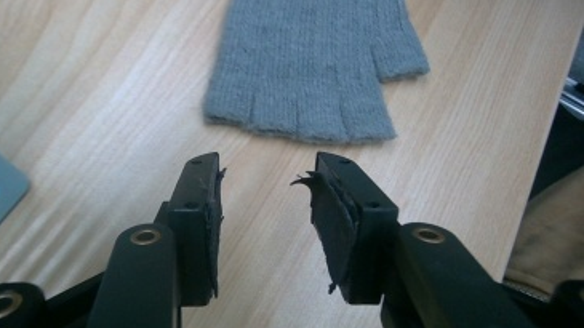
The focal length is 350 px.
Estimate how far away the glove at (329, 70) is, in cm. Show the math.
Real size ~ 11.2 cm
Opposite edges: (213, 70), (426, 70)
Size in pixels = 426 - 213 = 213 px
Distance from the camera = focal length * real size / size in pixels = 350 * 11.2 / 213 = 18.4 cm
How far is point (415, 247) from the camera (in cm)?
7.0
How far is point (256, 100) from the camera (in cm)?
16.6
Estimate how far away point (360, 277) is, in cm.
8.2
